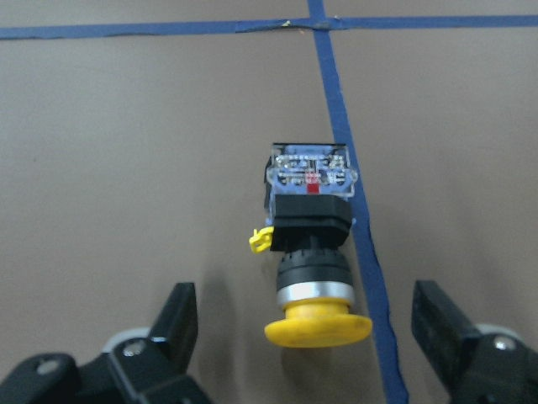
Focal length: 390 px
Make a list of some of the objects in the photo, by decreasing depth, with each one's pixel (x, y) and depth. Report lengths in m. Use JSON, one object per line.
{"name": "blue tape", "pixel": [322, 23], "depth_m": 0.236}
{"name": "blue tape", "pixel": [396, 392], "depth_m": 0.154}
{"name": "yellow push button switch", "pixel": [321, 321], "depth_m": 0.130}

